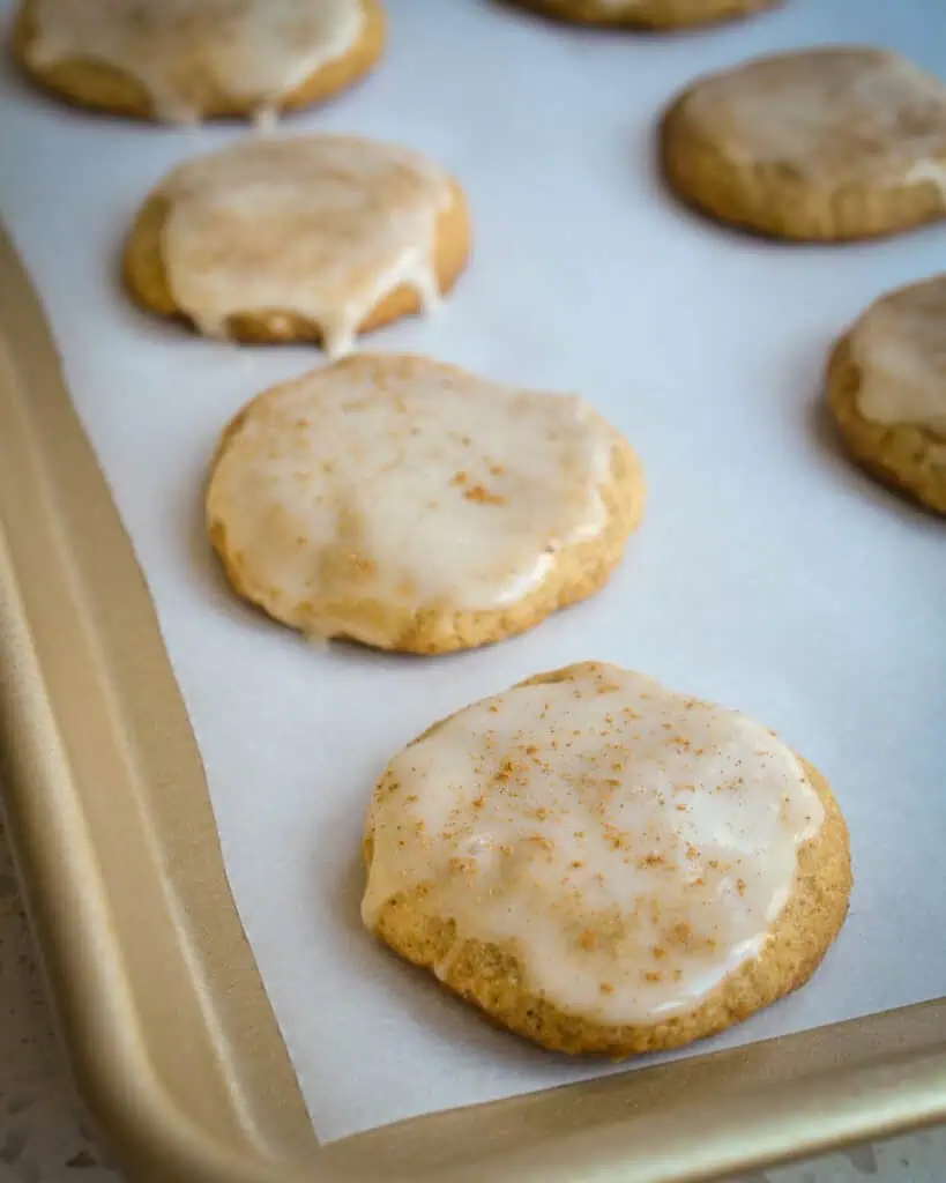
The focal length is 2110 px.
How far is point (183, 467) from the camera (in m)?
0.369
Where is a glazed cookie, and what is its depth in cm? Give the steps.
Pixel: (606, 861)
Endpoints: (365, 836), (848, 886)
Size in the image = sqrt((848 - 365)**2 + (886 - 836)**2) = 486 px
Physical size ~ 6.8 cm
Depth = focal length * physical size / size in the image = 2110 * 6.8 / 486 = 29.5 cm
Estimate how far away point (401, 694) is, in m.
0.334
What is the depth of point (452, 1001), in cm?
29.3
